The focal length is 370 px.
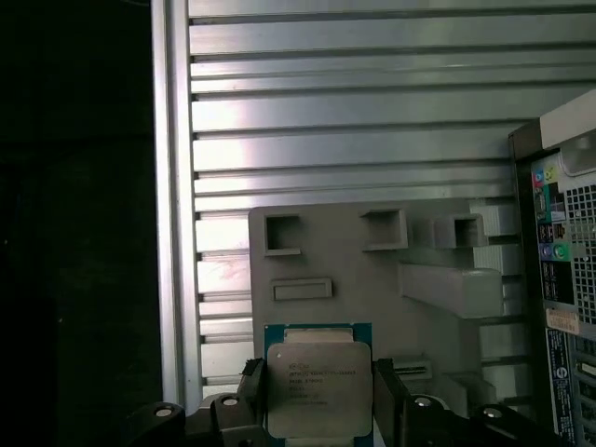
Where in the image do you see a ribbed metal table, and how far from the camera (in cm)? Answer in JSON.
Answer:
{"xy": [354, 122], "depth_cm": 37.0}

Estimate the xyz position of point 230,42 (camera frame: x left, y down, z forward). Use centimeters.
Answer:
(6.7, -18.9, 37.2)

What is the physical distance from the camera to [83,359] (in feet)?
3.801

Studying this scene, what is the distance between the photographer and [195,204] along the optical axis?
1.193 feet

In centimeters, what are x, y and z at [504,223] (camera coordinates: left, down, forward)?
(-20.9, -0.6, 36.9)

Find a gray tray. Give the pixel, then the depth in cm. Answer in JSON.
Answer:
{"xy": [372, 280], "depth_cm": 35.5}

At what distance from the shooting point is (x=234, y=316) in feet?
1.169

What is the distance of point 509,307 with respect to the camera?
36.4 centimetres

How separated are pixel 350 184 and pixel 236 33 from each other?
7.58 inches

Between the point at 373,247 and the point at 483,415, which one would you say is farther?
the point at 373,247

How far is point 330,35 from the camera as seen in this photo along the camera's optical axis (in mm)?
374

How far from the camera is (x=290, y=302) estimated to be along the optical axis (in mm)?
350

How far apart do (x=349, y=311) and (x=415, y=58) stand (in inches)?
10.42

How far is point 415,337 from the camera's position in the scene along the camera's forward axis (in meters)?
0.353

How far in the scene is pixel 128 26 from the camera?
1206mm

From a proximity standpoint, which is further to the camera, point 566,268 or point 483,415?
point 566,268

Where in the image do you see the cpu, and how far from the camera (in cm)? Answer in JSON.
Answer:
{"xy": [317, 380], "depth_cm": 14.9}

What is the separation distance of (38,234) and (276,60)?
3.791 ft

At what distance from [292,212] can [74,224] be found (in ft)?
3.664

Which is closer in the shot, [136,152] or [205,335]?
[205,335]
